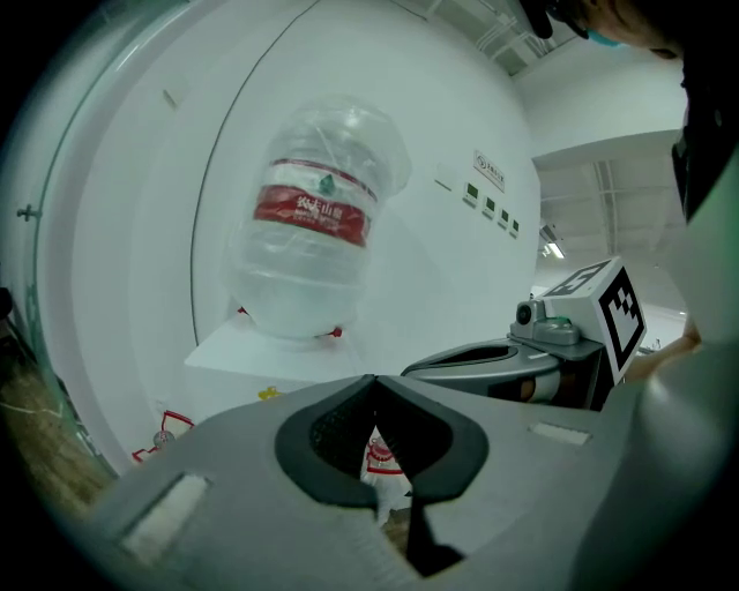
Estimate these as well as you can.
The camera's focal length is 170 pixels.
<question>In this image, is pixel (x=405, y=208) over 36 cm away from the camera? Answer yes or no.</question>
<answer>yes</answer>
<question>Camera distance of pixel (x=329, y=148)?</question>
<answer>20.4 cm</answer>
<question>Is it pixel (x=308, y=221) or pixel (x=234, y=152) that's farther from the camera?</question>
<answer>pixel (x=234, y=152)</answer>
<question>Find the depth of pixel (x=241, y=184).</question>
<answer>38.8 cm</answer>
